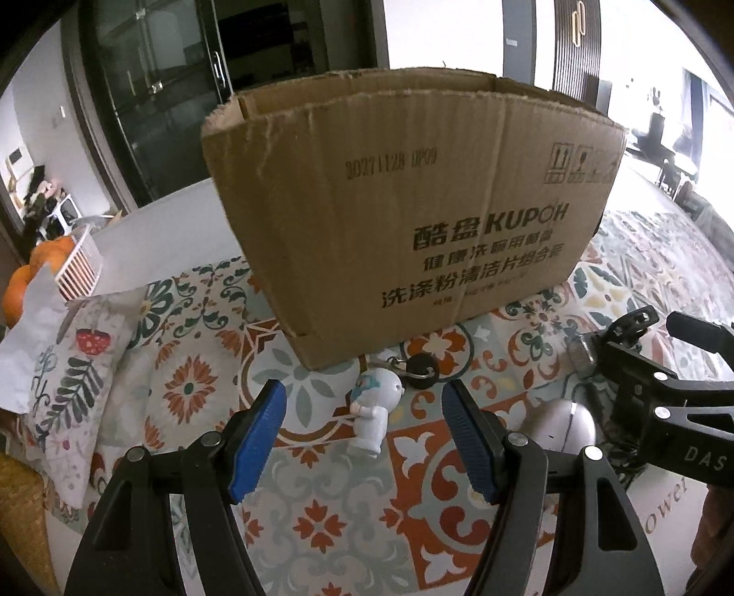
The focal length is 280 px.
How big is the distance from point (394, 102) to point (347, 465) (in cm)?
16.8

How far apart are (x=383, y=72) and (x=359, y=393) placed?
0.229 m

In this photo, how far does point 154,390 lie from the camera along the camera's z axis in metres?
0.178

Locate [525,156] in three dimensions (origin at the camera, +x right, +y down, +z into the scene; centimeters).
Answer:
(6.9, -6.6, 9.2)

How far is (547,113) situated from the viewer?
0.075 meters

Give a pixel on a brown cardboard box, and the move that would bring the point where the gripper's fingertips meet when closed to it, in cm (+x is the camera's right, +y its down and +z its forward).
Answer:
(413, 220), offset (2.0, -7.1, -2.4)

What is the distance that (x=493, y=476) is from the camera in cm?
6.2

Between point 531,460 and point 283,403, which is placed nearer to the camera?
point 531,460

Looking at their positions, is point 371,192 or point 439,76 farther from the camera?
point 439,76

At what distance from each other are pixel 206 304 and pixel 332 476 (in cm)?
18.6

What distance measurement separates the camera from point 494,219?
11.8 centimetres

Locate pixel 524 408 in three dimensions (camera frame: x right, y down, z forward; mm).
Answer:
(101, 60, 149)

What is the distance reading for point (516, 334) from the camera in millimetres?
182

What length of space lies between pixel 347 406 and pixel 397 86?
239mm

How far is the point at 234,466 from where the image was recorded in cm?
6.5

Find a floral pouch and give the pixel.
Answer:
(73,366)

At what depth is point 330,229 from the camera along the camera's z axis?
99 mm

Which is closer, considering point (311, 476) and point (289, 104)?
point (311, 476)

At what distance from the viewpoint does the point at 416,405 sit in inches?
6.32
